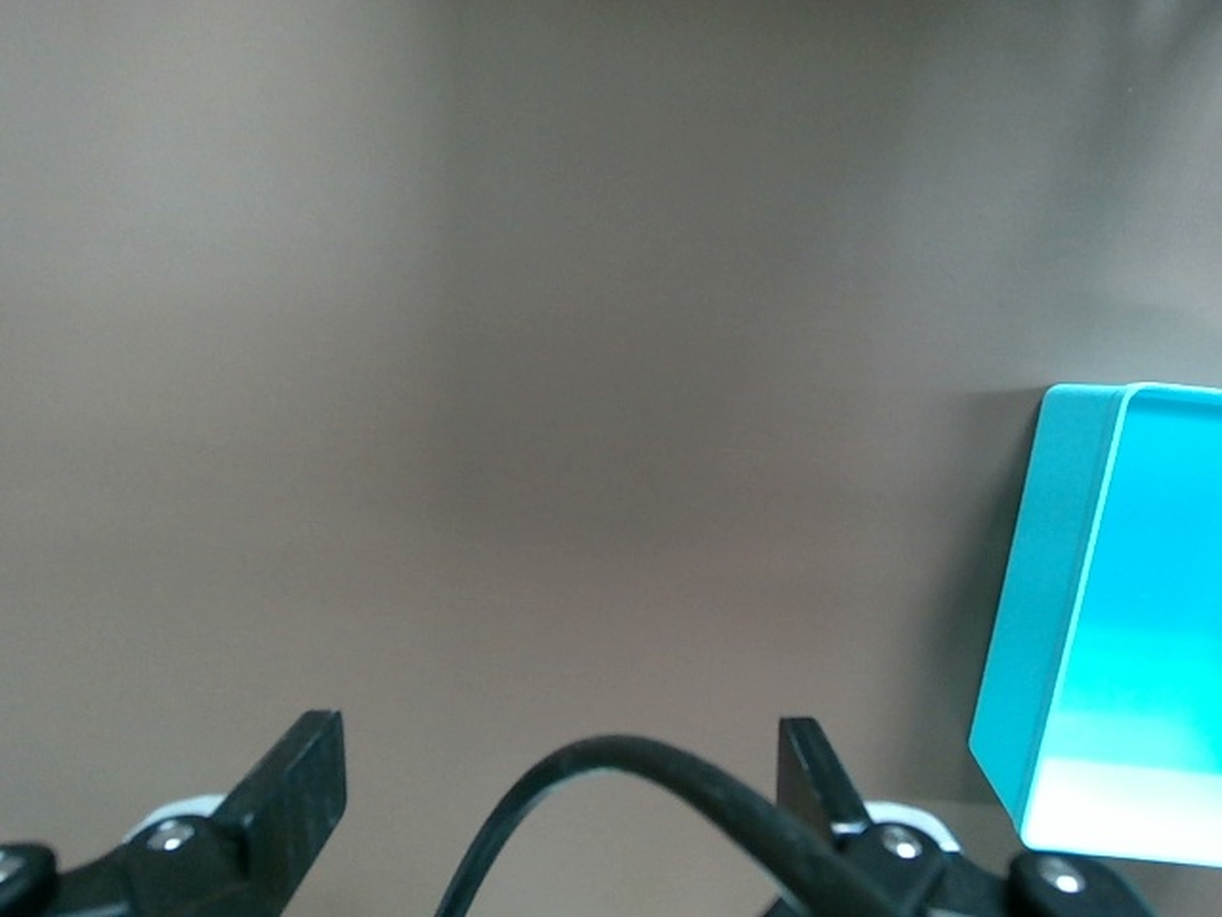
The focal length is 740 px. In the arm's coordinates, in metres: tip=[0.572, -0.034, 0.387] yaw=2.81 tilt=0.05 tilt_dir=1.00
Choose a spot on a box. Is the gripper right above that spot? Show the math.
Box: pixel (1032, 595)
Where the gripper would land: (601, 465)
Gap right in the picture ≈ 0.279 m
Gap up in the picture ≈ -0.084 m
Picture right, in the arm's axes = (cos(yaw), sin(yaw)) = (cos(2.81), sin(2.81)) = (-0.946, 0.326)
Picture up, in the arm's axes = (-sin(yaw), cos(yaw)) = (-0.326, -0.946)
Move = gap right × picture right + gap up × picture up = 0.279 × (-0.946, 0.326) + (-0.084) × (-0.326, -0.946) = (-0.237, 0.170) m
New position = tip + move = (0.572, -0.034) + (-0.237, 0.170) = (0.335, 0.136) m
Distance to move = √((-0.237)² + 0.170²) = 0.292 m
Lined up (within 0.02 m)? 0.292 ≥ 0.02, so no
